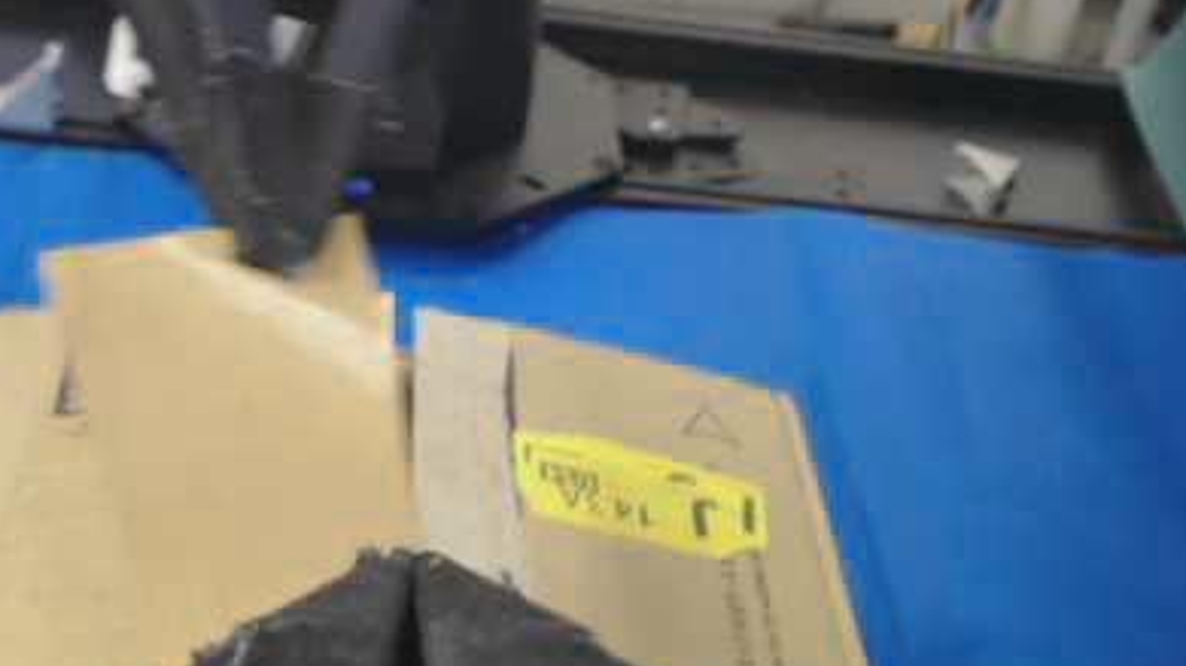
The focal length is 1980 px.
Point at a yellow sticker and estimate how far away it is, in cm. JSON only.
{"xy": [588, 482], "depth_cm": 45.3}
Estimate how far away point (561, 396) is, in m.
0.478
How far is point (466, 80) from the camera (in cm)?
74.4
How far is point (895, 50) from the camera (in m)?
0.928
